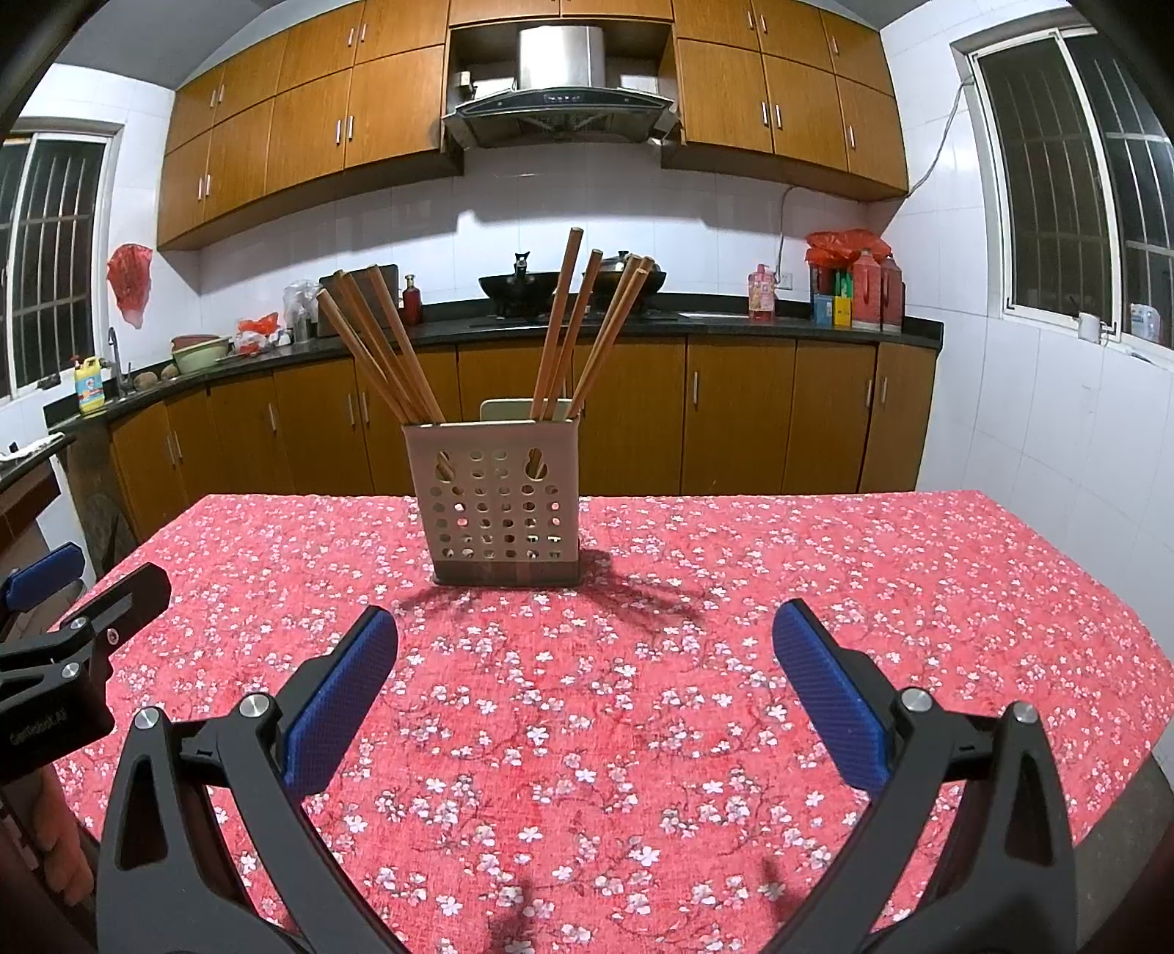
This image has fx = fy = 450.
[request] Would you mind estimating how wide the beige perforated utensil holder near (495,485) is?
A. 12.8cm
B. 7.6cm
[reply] A
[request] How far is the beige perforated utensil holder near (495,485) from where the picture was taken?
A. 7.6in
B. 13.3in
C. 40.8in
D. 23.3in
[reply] B
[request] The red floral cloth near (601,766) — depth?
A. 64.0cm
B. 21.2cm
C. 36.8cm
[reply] B
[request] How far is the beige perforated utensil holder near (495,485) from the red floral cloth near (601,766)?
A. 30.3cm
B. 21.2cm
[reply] B
